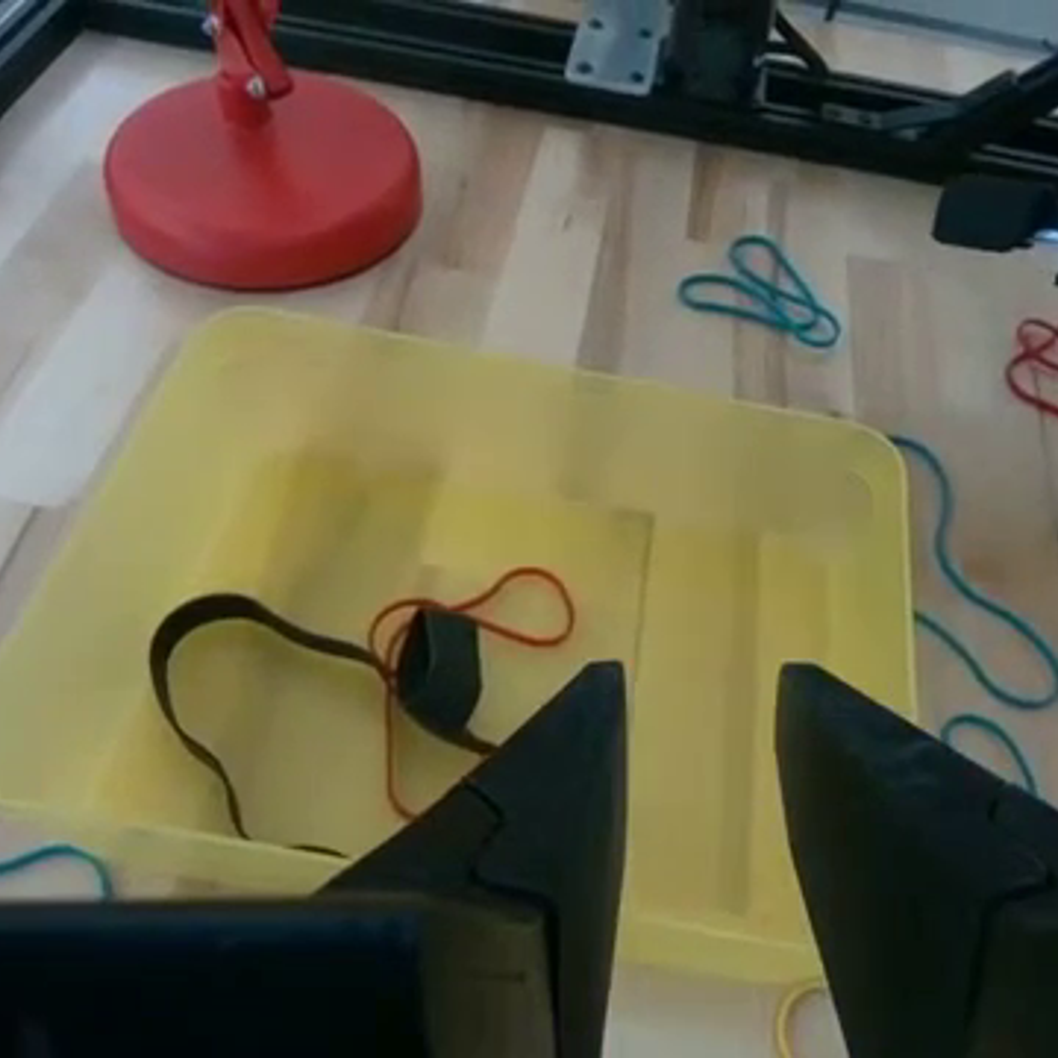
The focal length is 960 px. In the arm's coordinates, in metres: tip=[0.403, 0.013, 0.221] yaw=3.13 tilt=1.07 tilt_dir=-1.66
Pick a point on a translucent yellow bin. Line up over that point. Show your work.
Translucent yellow bin: at (360, 465)
Going straight down, the gripper lands: below the image
Offset right in the image ≈ -0.091 m
Offset up in the image ≈ 0.216 m
Image right, in the arm's axes = (cos(yaw), sin(yaw)) = (cos(3.13), sin(3.13)) = (-1.000, 0.012)
Image up, in the arm's axes = (-sin(yaw), cos(yaw)) = (-0.012, -1.000)
Move = offset right × image right + offset up × image up = -0.091 × (-1.000, 0.012) + 0.216 × (-0.012, -1.000) = (0.088, -0.217) m
New position = tip + move = (0.403, 0.013) + (0.088, -0.217) = (0.491, -0.204) m
Length of the move = √(0.088² + (-0.217)²) = 0.234 m
Lined up before moving (within 0.02 m)? 0.234 ≥ 0.02, so no
